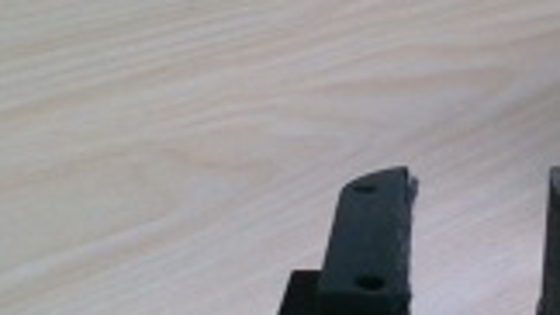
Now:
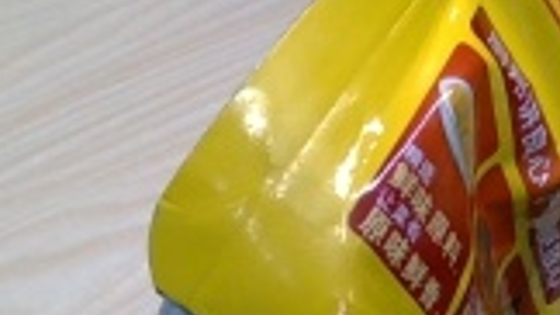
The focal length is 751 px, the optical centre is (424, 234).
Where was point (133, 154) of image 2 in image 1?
[465, 6]
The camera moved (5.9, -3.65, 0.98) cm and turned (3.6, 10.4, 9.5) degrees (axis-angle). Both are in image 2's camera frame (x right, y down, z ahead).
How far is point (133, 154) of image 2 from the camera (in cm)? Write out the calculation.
In image 1: (465, 6)
Lens distortion: small
Without the rotation = (465, 6) rotated by (-3.6, -10.4, -9.5) degrees = (295, 62)
Shift in x = 295 − 133 = 162 px
Pixels from centre = 295 − 424 = -129 px
Depth = (focal length × move right − pixels from centre × move ahead) / shift = (751 × 5.9 − (-129) × 0.98) / 162 = (4430.9 − (-126.42)) / 162 = 4557.32 / 162 = 28.1 cm
